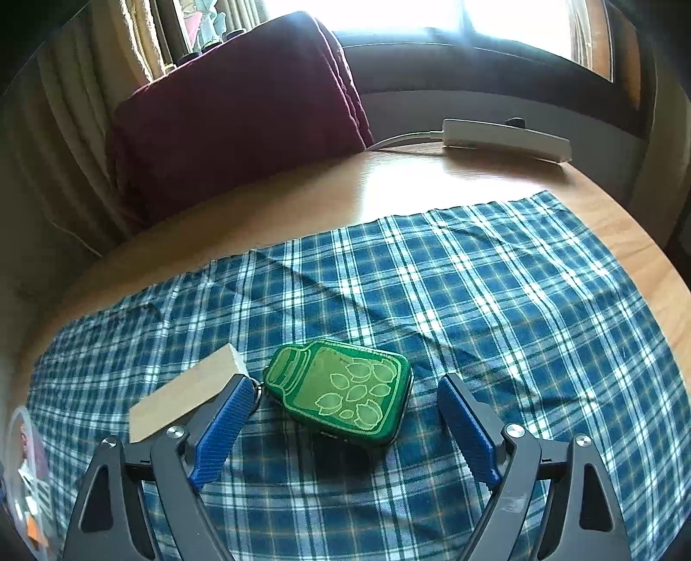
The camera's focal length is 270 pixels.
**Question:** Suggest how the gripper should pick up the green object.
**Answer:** Grip it gently by its opposite sides.

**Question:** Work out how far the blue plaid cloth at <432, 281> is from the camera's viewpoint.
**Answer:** about 0.160 m

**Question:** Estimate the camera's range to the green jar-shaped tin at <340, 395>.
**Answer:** about 0.105 m

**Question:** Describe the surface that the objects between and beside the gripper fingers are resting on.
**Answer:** They are on a plaid cloth spread over a wooden table by a window.

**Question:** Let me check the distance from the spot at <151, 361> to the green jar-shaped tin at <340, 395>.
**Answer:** about 0.154 m

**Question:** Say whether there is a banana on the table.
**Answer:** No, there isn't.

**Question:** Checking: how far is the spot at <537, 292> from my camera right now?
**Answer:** about 0.138 m

